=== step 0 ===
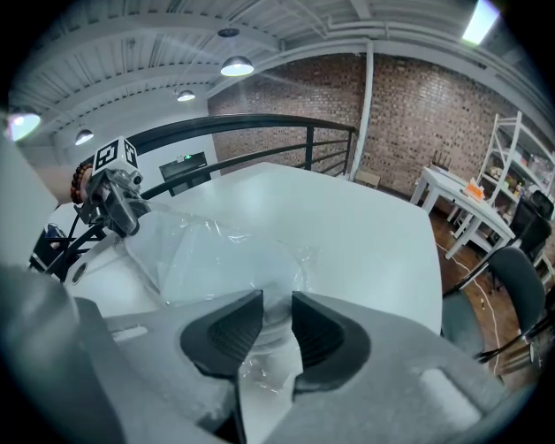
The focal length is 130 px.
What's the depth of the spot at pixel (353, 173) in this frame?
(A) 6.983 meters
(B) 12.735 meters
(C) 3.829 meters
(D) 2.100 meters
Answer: (D) 2.100 meters
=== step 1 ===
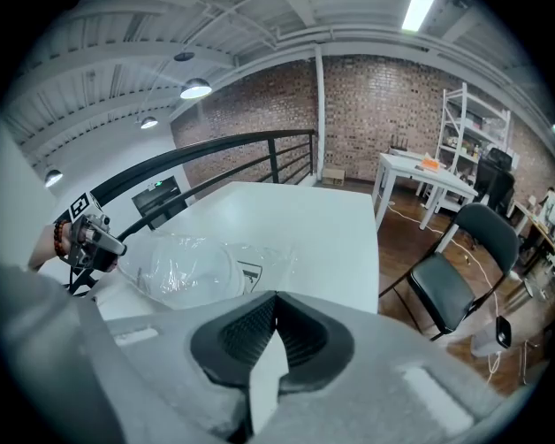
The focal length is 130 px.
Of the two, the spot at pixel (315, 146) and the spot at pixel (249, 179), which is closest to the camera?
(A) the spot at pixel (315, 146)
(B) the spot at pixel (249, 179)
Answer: (A) the spot at pixel (315, 146)
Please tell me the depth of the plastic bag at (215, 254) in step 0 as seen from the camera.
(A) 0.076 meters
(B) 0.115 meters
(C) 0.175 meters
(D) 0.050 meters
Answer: (C) 0.175 meters
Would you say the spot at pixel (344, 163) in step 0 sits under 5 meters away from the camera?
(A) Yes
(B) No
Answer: (A) Yes
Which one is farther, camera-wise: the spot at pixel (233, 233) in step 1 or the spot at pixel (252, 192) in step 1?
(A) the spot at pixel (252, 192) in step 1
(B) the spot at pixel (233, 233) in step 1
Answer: (A) the spot at pixel (252, 192) in step 1
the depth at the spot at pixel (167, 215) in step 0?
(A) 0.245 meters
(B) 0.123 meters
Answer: (A) 0.245 meters
